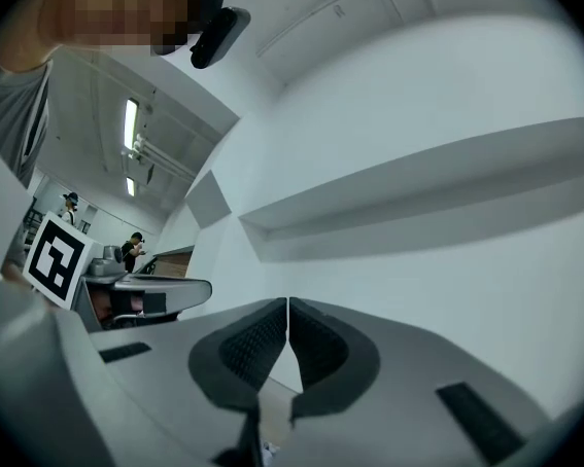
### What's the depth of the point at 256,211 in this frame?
53.7 centimeters

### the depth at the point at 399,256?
33.4 centimeters

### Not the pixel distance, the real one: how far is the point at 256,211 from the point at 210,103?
79.3 centimeters

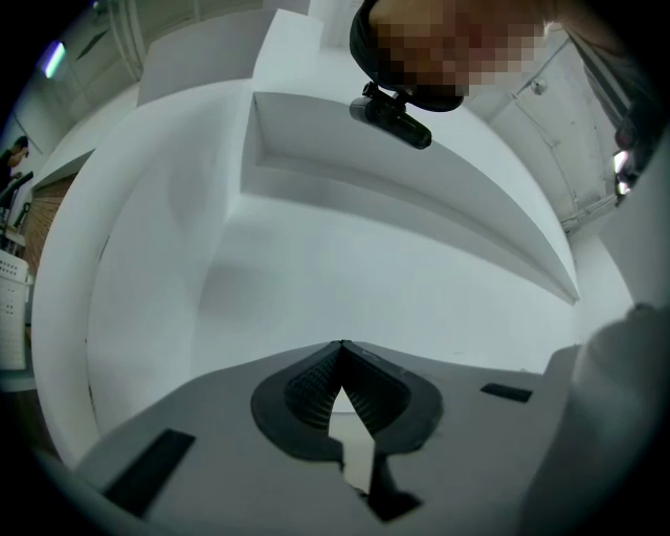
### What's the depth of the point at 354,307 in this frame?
29.3 centimeters

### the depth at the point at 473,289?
37.8 centimeters

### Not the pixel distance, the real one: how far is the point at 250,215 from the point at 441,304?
47.4 centimeters

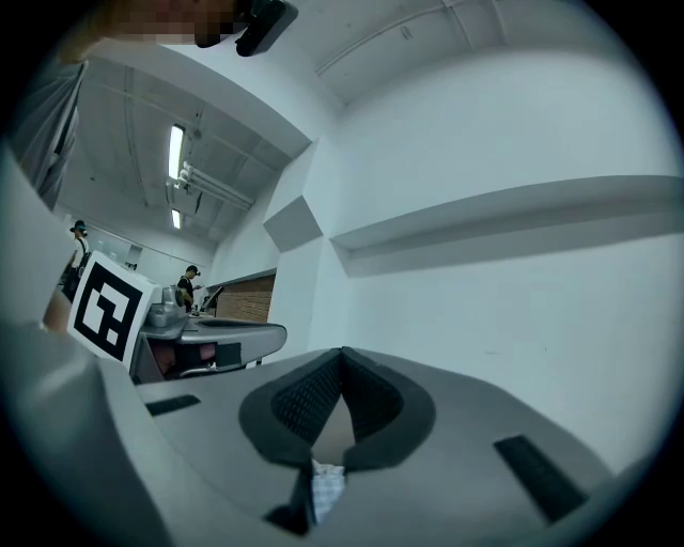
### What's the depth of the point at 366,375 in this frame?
8.0 centimeters

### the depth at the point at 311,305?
61.0 centimeters

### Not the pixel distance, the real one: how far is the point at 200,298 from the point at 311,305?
516.5 centimeters

